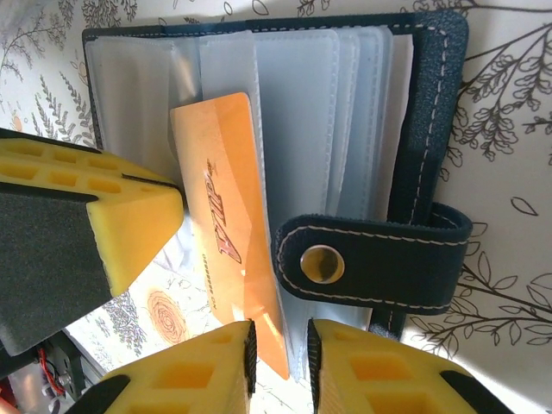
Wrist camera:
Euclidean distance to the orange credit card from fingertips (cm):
6.1
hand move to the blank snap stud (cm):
0.8 to the right, 3.0 up, 1.0 back
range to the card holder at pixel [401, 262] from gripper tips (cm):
4.2
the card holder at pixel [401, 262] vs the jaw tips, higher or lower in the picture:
higher
